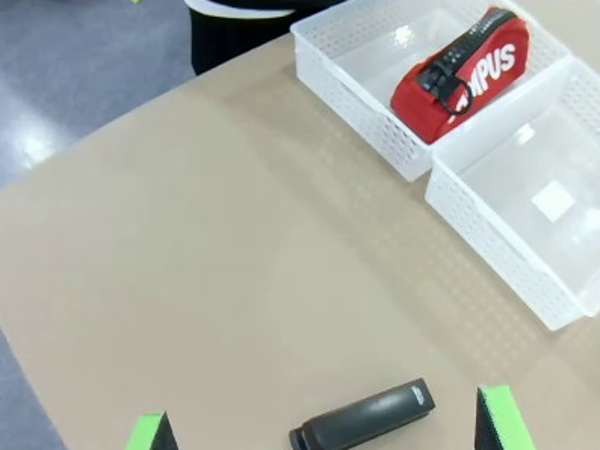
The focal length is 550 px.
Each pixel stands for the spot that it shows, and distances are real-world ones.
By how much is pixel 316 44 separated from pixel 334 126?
0.103 metres

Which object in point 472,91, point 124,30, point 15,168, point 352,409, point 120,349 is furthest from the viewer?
point 124,30

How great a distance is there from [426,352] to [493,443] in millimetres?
381

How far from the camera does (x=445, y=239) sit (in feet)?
1.793

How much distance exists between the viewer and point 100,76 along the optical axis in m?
1.868

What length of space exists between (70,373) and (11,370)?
1081mm

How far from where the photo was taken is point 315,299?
1.649 ft

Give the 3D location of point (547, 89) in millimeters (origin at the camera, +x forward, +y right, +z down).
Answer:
(608, 301, -167)

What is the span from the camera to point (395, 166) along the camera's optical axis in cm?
58.1

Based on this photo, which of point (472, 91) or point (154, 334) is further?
point (472, 91)

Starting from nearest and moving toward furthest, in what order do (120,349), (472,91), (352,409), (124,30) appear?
(352,409), (120,349), (472,91), (124,30)

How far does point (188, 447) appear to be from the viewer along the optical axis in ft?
1.397

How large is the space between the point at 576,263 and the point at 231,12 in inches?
22.96

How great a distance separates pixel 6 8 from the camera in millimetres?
2075

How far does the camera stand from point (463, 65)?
0.539m

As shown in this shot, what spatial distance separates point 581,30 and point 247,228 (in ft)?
2.085

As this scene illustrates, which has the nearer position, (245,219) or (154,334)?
(154,334)

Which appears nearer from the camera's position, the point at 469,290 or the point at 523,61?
the point at 469,290

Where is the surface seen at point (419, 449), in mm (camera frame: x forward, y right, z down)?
(439, 105, 192)

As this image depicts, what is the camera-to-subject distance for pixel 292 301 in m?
0.500

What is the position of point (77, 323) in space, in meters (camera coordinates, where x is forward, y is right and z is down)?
(0.471, -0.204, 0.090)

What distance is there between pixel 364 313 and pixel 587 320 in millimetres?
241

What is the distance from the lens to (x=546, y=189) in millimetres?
590
